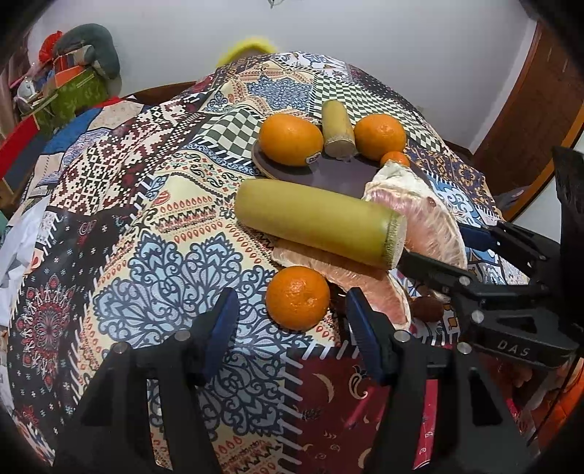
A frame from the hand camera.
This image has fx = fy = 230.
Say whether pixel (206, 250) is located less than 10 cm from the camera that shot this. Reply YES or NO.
NO

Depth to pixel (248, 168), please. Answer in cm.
It's 20.3 cm away.

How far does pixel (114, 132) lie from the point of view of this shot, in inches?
7.7 in.

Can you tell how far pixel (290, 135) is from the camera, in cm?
Approximately 18.3 cm.

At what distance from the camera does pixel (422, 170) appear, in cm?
Looks like 22.8 cm.

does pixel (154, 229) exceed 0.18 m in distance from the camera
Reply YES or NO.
NO

